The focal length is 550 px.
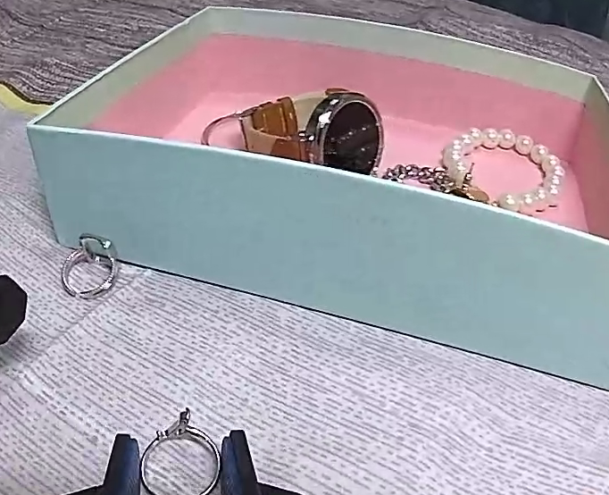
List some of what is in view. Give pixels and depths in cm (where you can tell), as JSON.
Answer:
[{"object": "thin silver ring", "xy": [179, 467]}, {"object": "box", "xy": [362, 241], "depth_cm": 14.5}, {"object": "thicker ring", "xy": [88, 269]}]

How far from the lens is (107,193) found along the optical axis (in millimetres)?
160

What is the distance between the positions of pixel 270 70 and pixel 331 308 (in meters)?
0.159

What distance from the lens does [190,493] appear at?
4.51 inches

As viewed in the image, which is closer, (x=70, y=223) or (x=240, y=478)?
(x=240, y=478)

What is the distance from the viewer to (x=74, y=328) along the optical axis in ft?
0.492

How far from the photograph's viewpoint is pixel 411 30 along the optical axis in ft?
0.804

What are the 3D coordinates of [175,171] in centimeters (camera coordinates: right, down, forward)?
(-3.5, -2.1, 14.8)

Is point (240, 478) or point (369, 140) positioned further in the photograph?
point (369, 140)

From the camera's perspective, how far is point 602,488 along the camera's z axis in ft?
0.395

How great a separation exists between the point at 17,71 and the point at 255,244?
229mm

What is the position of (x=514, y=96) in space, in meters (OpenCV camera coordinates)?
(0.104, -0.074, 0.246)

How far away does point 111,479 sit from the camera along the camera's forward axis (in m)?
0.093

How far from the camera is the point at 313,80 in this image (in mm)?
272

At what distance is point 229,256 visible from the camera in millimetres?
162

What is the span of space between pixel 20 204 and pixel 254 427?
0.135 meters

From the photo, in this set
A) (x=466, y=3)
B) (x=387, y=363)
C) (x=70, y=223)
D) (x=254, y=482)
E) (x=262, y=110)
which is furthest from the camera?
(x=466, y=3)
